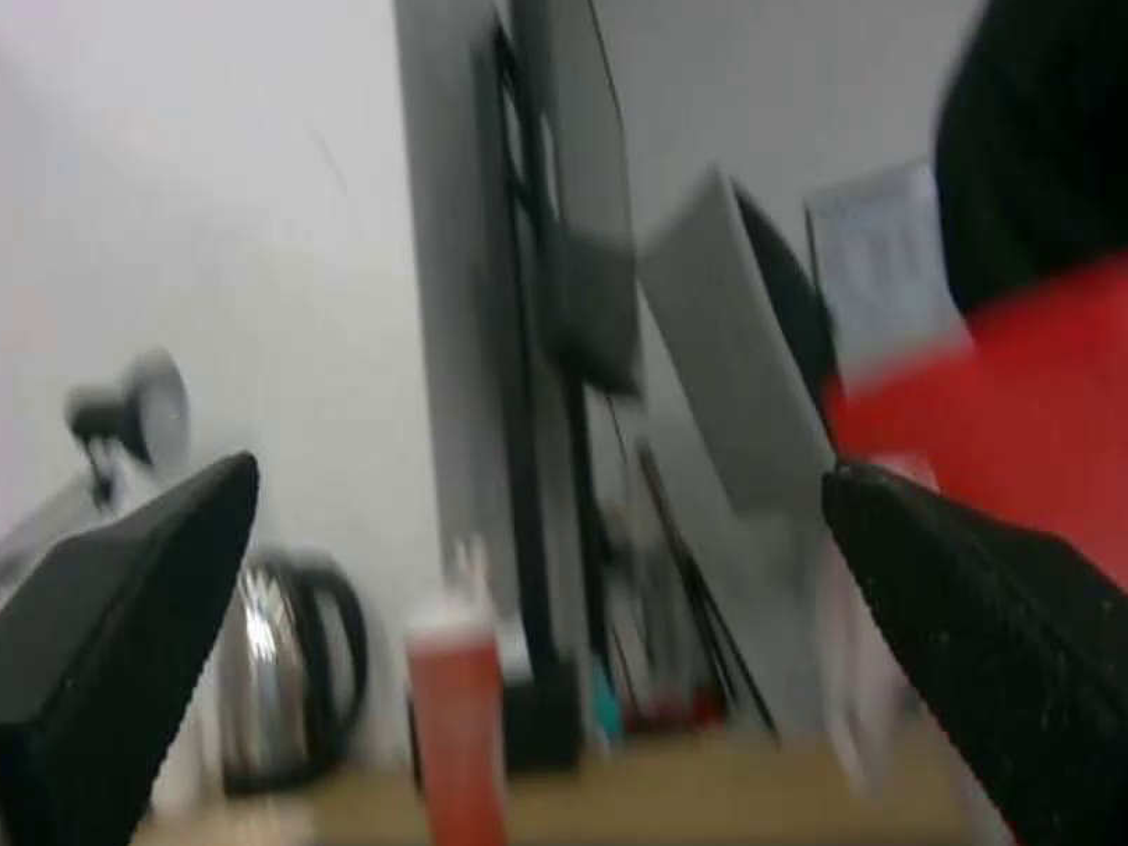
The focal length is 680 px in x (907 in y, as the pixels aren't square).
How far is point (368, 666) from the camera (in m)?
0.971
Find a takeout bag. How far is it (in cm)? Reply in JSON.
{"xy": [1039, 406], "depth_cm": 26.2}
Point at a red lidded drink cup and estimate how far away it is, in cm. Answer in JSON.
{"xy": [458, 767], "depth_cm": 52.7}
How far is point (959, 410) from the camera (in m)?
0.287
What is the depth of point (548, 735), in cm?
78.6
